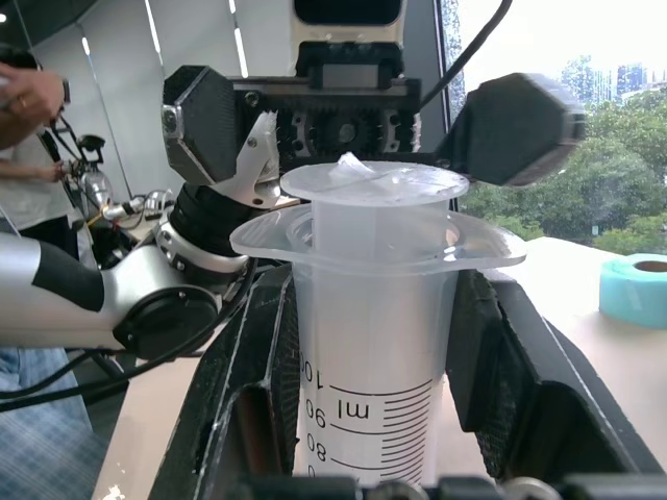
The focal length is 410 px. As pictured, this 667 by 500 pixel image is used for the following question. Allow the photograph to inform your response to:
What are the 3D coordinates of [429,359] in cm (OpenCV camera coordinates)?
(2.1, 2.3, 8.5)

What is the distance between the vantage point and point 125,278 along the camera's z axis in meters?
0.274

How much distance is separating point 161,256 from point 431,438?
0.768 feet

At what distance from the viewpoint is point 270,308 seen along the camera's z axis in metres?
0.077

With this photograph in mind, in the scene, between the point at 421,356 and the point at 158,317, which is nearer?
the point at 421,356

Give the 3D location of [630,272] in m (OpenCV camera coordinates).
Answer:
(0.322, 0.024, 0.434)

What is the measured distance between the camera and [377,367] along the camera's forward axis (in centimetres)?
8.2

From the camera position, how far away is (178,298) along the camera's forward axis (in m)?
0.268

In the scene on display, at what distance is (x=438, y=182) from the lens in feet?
0.243

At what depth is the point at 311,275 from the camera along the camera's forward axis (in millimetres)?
81

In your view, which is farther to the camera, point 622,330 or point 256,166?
point 622,330

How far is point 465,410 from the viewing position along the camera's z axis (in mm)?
77

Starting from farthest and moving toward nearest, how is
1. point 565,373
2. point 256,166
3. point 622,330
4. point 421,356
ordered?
point 622,330 → point 256,166 → point 421,356 → point 565,373

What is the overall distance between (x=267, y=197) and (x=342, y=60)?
0.394 feet

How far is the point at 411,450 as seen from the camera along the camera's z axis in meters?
0.092

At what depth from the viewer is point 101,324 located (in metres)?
0.264

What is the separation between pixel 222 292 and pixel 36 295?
111mm

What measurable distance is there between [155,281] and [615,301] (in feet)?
1.497

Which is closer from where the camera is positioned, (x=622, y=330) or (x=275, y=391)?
(x=275, y=391)

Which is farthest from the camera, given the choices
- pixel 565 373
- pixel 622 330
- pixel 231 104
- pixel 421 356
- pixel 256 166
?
pixel 622 330

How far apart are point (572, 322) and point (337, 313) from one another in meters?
0.463

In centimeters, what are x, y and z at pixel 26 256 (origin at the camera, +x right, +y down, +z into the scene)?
(-17.9, 0.4, 24.4)
